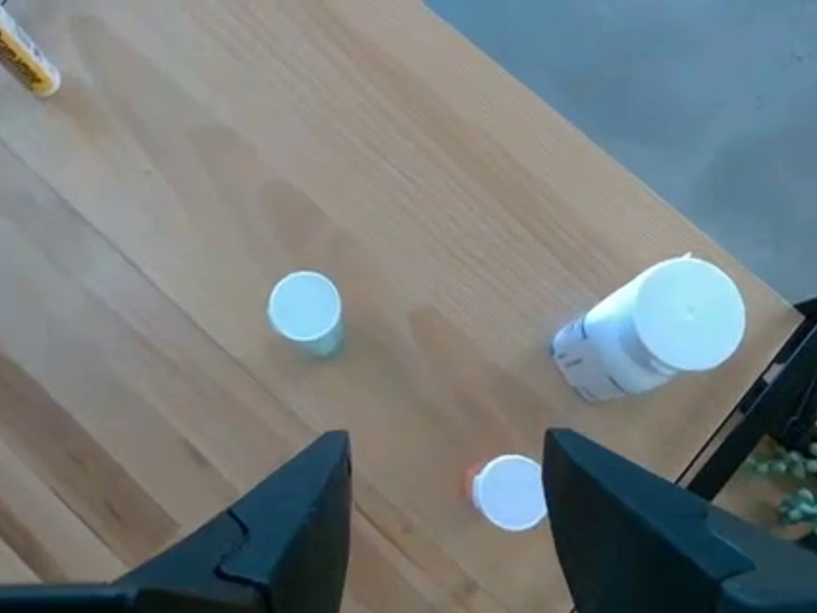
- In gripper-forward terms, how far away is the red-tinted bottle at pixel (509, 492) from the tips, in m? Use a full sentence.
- Counting only the direction the gripper points, the red-tinted bottle at pixel (509, 492) is ahead of the jaw tips by 0.093 m.
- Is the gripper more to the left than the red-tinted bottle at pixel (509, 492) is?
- yes
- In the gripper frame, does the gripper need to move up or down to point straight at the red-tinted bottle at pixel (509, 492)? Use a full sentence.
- In the tool frame, pointing straight at the red-tinted bottle at pixel (509, 492) requires the gripper to move down.
